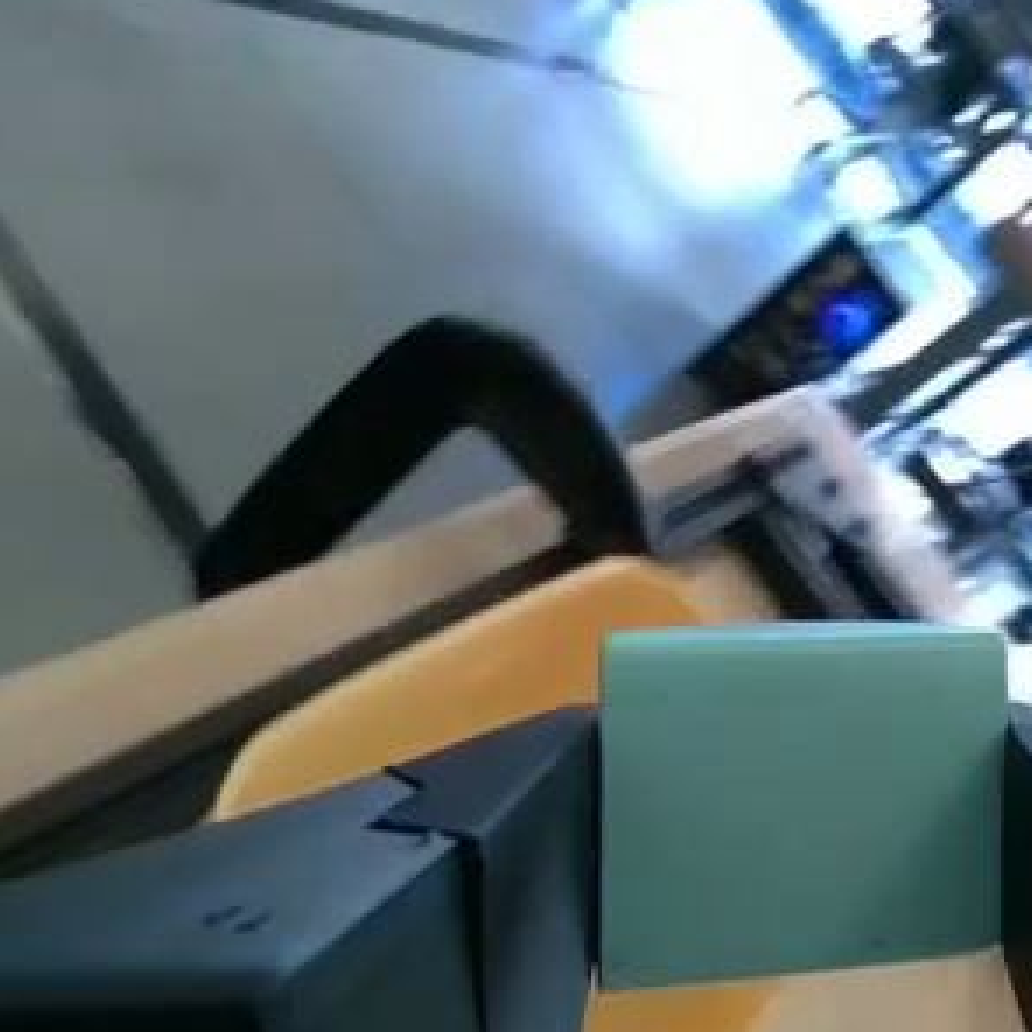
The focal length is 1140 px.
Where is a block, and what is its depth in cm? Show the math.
Position in the image: (795, 736)
Edges: (603, 806), (998, 806)
Size in the image = 998 - 603 = 395 px
Real size ≈ 3.4 cm
Depth = focal length · real size / size in the image = 1140 · 3.4 / 395 = 9.8 cm
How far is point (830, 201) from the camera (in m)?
3.905
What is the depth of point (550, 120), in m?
2.707
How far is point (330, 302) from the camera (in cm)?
173.5
